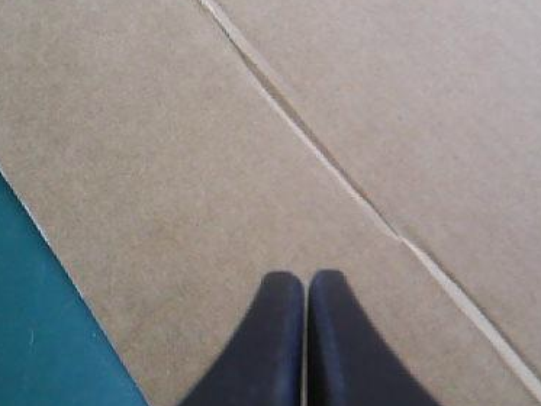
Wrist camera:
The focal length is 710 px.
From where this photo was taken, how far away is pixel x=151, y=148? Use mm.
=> 268 mm
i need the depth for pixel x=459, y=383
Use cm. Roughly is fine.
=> 23 cm
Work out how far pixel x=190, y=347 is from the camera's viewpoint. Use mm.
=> 245 mm
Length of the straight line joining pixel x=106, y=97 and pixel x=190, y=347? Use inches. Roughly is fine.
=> 4 in
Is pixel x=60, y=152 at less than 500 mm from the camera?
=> yep
